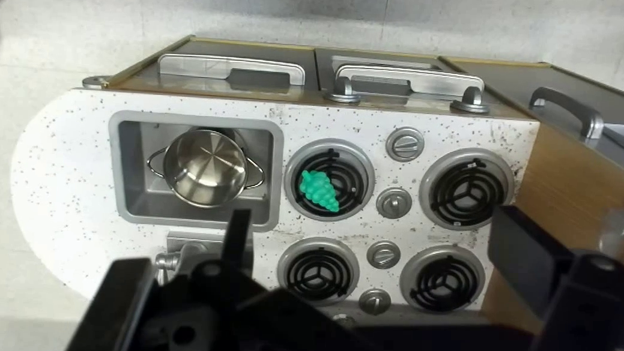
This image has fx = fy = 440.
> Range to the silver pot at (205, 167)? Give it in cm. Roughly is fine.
69 centimeters
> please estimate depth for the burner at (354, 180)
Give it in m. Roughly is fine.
0.63 meters
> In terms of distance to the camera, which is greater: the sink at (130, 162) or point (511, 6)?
point (511, 6)
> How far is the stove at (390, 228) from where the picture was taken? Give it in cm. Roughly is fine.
68 centimeters
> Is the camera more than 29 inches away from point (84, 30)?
yes
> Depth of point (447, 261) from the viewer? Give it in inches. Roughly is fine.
27 inches
